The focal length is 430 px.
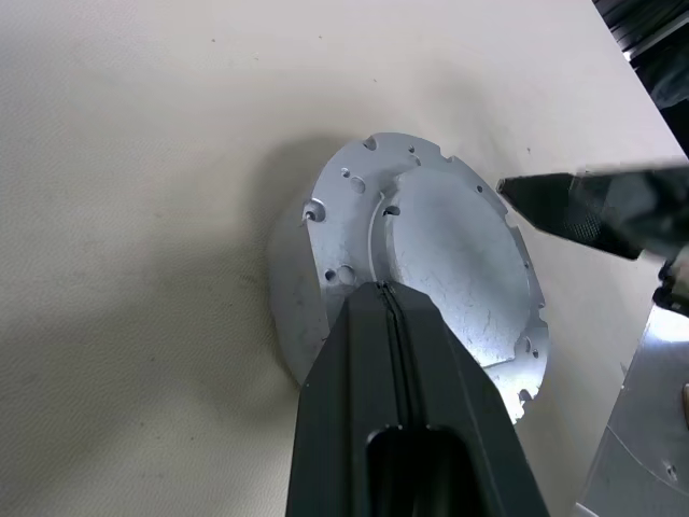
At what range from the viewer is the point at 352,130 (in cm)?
16.4

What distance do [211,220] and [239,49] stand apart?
6.6cm

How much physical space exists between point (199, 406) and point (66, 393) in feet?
0.096

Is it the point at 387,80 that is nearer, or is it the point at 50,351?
the point at 50,351

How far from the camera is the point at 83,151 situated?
106 mm

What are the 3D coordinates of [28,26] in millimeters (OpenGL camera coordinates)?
(-81, 60, -108)

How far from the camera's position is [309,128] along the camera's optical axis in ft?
0.496

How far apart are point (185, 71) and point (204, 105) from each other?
12mm

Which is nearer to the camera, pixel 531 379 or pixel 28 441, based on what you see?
pixel 28 441

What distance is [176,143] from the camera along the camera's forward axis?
121 mm

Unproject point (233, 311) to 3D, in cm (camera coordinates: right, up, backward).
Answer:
(-3.1, -1.4, -11.8)

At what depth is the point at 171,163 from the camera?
0.119 meters

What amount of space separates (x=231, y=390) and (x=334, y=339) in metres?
0.050

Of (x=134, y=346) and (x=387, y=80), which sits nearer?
(x=134, y=346)

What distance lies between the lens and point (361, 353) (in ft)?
0.219

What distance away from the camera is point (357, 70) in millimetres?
177

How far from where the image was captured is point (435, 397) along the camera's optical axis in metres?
0.060
